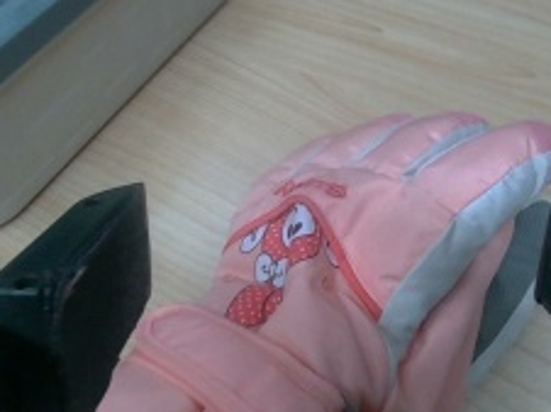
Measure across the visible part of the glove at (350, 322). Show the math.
Actual size ≈ 8.8 cm
Edges: (221, 261), (461, 374)
Apparent size = √((461 − 221)² + (374 − 261)²) = 265 px
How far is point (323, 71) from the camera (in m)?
0.326
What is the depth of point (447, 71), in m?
0.316
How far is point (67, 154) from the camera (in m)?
0.297
